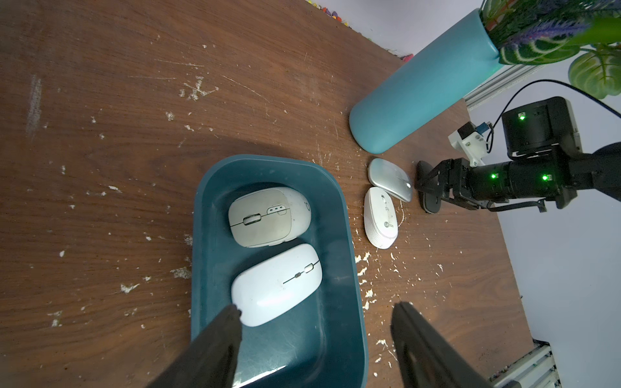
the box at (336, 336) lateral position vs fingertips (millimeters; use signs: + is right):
27
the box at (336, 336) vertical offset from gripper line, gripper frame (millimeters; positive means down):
171
